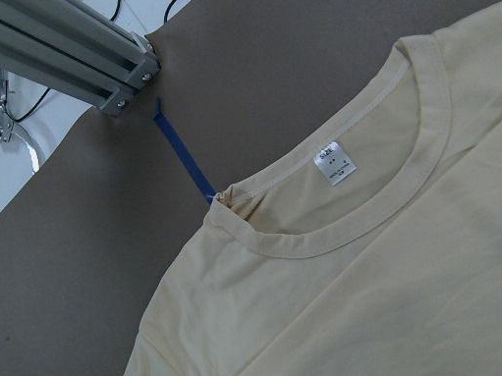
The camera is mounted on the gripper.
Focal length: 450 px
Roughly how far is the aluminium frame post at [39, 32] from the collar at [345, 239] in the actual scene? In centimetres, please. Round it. about 25 centimetres
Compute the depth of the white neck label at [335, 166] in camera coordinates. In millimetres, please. about 325 millimetres
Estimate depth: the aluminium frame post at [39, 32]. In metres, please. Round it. about 0.30 metres
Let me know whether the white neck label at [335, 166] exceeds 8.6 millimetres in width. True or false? true
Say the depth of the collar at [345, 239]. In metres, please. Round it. about 0.32 metres
